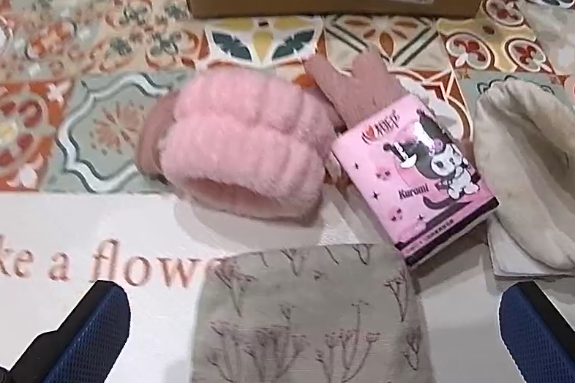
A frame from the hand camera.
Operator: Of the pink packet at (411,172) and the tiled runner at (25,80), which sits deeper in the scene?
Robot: The tiled runner.
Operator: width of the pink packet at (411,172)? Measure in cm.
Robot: 5.0 centimeters.
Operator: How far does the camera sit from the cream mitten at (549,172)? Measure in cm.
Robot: 20.3 centimeters.
